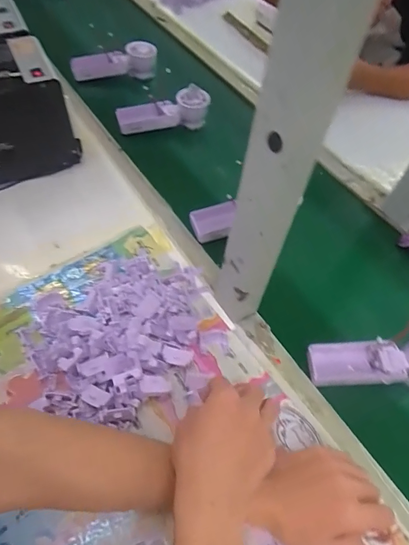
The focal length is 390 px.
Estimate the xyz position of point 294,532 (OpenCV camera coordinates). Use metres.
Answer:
(0.080, 0.230, 0.341)

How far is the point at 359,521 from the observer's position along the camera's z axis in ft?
1.11

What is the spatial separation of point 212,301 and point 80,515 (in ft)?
0.87

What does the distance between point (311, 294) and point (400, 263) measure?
0.539ft

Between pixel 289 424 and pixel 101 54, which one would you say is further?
pixel 101 54

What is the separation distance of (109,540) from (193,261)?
35.2cm

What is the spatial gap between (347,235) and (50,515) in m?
0.59

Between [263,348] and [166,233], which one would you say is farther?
[166,233]

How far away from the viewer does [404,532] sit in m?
0.38

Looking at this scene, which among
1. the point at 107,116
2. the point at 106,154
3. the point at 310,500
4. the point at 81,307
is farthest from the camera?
the point at 107,116

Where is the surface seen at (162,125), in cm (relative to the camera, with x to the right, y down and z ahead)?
(-7.9, -27.5, 72.6)

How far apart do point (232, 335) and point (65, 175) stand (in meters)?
0.38

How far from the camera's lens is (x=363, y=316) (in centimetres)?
72.3

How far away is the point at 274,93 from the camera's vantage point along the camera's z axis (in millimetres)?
255

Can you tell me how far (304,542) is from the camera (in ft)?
1.13

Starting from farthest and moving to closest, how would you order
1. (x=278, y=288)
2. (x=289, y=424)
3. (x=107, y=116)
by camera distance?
(x=107, y=116) → (x=278, y=288) → (x=289, y=424)

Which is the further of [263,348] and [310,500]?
[263,348]

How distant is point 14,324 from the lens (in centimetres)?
46.7

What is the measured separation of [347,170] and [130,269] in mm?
457

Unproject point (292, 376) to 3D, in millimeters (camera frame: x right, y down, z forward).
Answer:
(107, 126, 469)

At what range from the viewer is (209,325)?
48.3 cm

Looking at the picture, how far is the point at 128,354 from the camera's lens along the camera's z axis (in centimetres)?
42.2

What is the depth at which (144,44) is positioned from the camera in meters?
0.82
